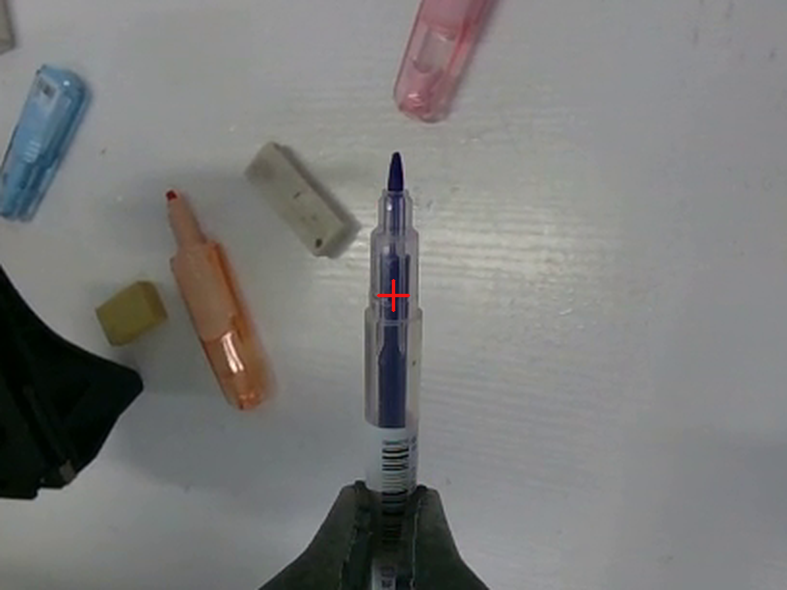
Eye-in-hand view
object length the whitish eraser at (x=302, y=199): 6 cm
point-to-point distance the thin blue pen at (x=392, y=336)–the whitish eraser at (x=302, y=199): 24 cm
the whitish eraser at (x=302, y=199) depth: 34 cm
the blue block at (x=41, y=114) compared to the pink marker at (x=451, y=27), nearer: the pink marker
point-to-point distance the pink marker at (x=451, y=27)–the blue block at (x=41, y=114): 22 cm
